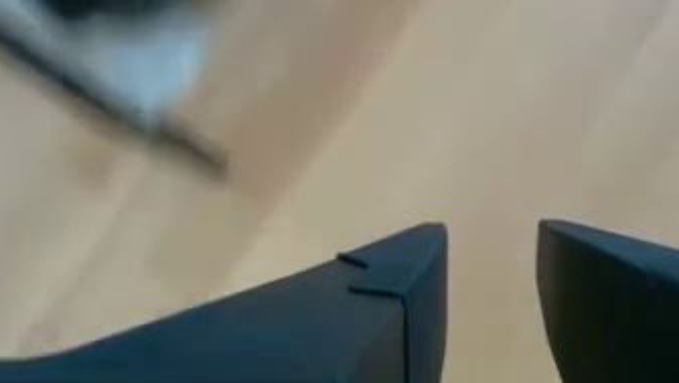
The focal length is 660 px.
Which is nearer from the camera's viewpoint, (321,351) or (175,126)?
(321,351)

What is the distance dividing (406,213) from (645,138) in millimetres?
166

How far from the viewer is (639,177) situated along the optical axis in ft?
1.338

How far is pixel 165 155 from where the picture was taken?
0.424m

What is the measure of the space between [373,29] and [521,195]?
0.475 ft

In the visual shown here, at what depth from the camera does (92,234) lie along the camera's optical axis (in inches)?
16.60

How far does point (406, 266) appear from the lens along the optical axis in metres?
0.076

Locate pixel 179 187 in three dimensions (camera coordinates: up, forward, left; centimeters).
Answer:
(0.3, 42.2, 9.7)

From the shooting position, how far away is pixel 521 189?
411mm

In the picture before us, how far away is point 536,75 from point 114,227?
0.282m

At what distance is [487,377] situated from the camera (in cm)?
40.0

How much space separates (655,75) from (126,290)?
36.4cm

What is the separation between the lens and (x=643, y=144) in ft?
1.345

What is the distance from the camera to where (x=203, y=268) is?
41.5cm

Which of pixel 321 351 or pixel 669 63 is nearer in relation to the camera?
pixel 321 351

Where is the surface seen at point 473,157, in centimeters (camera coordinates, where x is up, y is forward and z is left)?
(2.2, 41.5, -8.6)

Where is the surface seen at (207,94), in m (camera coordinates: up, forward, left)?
(0.062, 0.426, 0.082)

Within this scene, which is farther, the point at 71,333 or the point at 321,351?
the point at 71,333

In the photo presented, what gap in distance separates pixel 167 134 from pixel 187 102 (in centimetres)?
2.4

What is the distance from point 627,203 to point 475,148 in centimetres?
10.5

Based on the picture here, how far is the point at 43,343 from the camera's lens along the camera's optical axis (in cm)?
41.6
